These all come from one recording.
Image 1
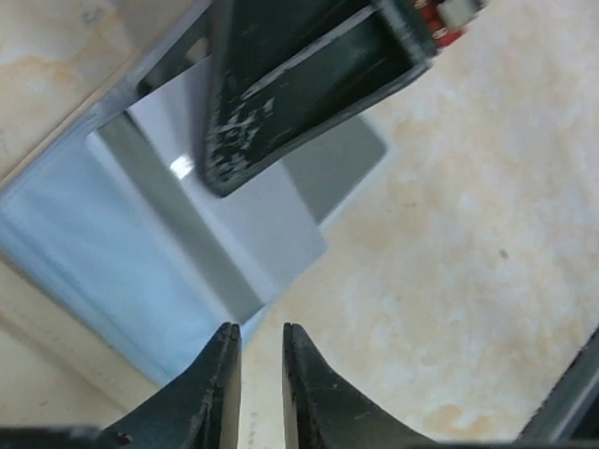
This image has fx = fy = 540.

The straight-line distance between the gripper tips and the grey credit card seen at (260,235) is 2.5 in.
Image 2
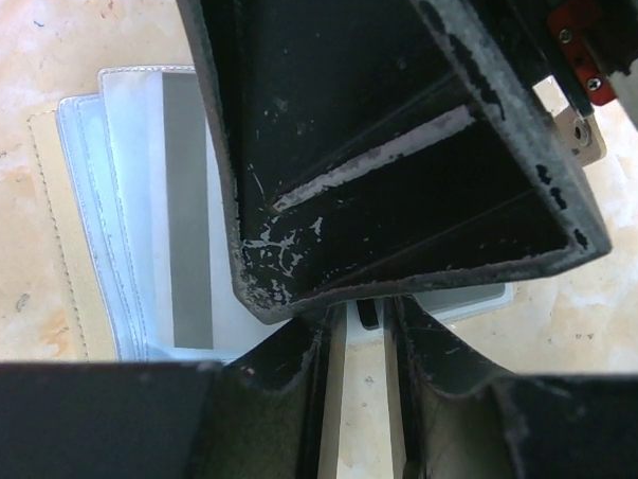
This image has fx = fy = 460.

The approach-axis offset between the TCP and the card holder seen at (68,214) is 0.8 in.
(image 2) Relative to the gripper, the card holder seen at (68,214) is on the left.
